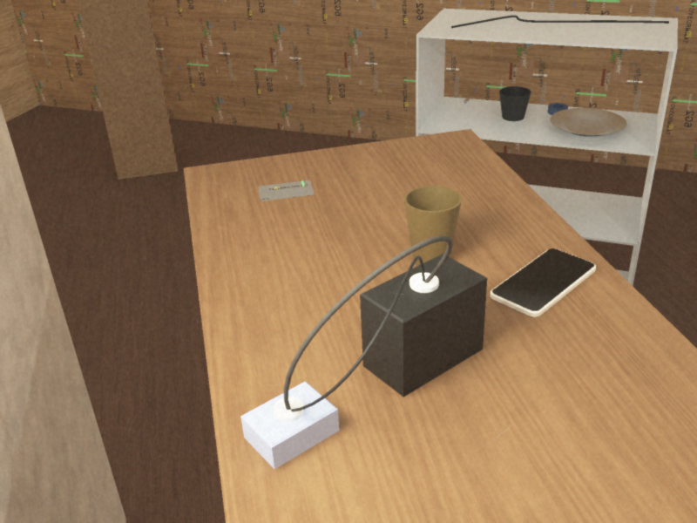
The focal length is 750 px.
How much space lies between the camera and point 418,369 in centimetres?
77.3

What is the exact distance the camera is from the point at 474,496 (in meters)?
0.665

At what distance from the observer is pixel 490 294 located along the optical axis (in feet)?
3.055

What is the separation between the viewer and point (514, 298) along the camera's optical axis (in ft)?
2.974

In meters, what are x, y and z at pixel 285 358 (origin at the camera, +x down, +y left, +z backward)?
(0.110, 0.071, -0.841)

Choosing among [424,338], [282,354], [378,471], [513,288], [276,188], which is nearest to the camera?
[378,471]

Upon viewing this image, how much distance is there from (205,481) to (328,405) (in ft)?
3.869

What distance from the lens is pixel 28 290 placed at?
1.169 m

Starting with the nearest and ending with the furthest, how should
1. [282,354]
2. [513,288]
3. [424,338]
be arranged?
1. [424,338]
2. [282,354]
3. [513,288]

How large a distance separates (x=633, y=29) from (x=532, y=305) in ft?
4.482

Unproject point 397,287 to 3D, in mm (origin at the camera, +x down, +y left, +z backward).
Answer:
(27, -51, -776)

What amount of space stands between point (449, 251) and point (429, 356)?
130mm

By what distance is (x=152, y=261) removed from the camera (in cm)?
267.0

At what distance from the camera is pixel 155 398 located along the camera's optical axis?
205.0cm

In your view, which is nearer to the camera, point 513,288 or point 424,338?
point 424,338

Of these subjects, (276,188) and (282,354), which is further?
(276,188)

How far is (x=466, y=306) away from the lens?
2.568ft

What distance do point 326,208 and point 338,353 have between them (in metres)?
0.353

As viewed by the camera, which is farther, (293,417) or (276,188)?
(276,188)

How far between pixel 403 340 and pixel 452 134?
0.719 metres

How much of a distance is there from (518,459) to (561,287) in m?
0.291

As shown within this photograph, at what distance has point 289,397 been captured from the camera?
73.1 centimetres

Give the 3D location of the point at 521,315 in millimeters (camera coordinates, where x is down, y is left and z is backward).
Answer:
(65, -206, -890)
